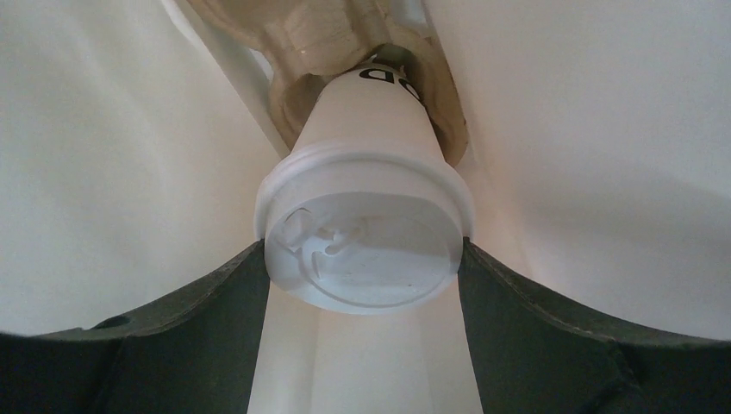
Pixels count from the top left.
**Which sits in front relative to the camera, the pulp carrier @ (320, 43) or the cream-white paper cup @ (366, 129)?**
The cream-white paper cup is closer to the camera.

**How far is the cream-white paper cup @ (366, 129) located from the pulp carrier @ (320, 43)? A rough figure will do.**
Close to 10 centimetres.

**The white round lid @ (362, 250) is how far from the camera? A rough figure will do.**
14 centimetres, roughly.

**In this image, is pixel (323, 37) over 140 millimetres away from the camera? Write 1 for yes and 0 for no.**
1

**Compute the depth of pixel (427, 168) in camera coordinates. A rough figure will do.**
Around 14 centimetres.

